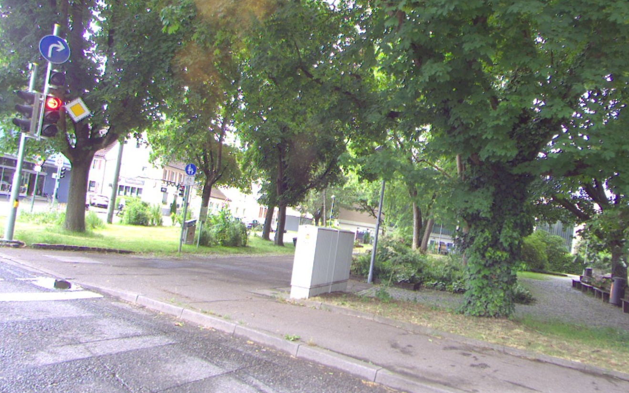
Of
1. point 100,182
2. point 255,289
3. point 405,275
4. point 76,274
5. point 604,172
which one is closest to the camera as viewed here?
point 604,172

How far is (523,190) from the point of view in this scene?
8.48 meters

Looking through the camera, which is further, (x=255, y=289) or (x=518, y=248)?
(x=255, y=289)

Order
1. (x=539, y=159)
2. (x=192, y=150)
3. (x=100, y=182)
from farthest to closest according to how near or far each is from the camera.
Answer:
(x=100, y=182)
(x=192, y=150)
(x=539, y=159)

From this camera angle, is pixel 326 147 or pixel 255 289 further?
pixel 326 147

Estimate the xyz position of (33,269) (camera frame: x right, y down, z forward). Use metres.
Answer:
(-4.98, 1.27, 8.88)

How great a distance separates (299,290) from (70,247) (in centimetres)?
696

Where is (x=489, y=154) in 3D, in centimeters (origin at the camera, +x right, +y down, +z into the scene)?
(255, -59, 664)

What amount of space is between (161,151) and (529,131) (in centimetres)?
2369

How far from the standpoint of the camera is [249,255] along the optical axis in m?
19.7

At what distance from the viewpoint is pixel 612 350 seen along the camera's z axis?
23.3 ft

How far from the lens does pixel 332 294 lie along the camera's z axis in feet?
30.4

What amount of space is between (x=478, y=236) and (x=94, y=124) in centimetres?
1252

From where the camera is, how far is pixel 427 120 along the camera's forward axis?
319 inches

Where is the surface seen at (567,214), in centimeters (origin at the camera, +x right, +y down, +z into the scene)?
(1684, 114, 2978)

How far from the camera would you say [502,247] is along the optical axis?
8.37m

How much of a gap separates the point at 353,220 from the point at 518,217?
64.6 meters

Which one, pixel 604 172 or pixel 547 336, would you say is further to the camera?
pixel 547 336

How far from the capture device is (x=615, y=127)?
6.09 m

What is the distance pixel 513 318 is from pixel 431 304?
3.02 m

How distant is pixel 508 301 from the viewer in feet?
27.0

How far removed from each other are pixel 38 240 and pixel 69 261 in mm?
3000

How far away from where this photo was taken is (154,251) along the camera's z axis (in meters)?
15.3
